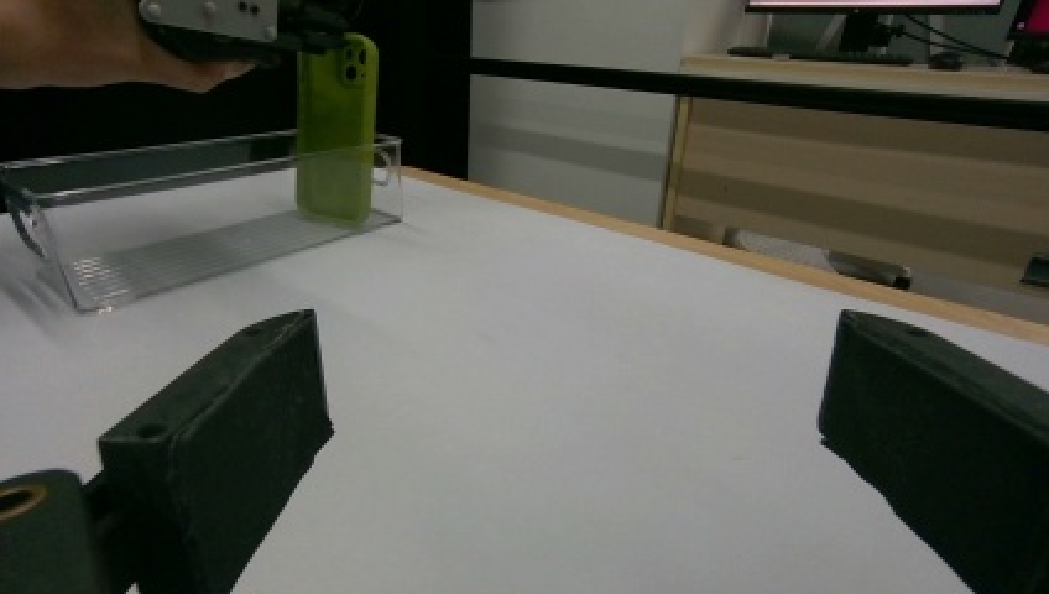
The monitor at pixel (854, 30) lands on which side, left or right, if the image is flipped top-to-bottom? Right
Looking at a transparency of this image from the side where it reads correctly, is the monitor to the left or right? Right
